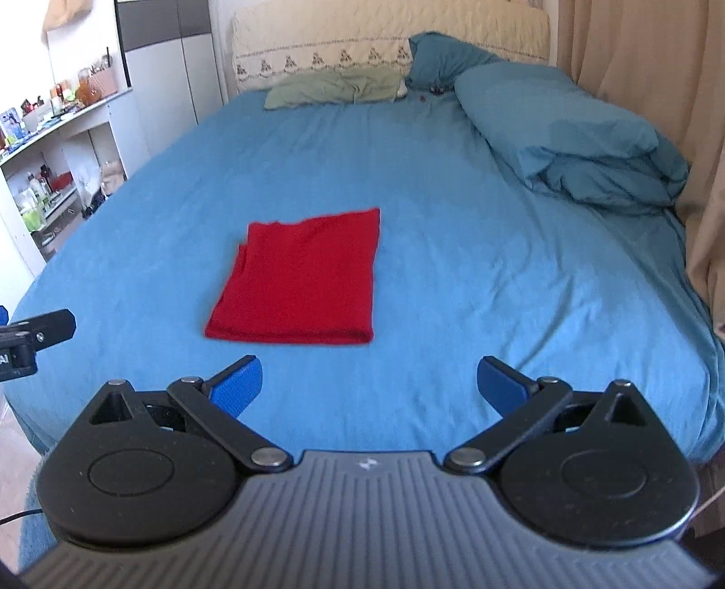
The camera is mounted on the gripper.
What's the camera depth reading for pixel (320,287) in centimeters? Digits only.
47.7
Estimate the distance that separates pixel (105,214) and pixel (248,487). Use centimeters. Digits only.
105.6
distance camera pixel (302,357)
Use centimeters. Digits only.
40.3
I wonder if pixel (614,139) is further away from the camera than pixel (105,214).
no
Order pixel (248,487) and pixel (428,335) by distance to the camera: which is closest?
pixel (248,487)
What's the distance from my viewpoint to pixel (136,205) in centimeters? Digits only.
76.9
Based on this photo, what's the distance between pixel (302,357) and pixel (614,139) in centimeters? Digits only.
75.8
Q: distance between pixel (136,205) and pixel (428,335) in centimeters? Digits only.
87.4
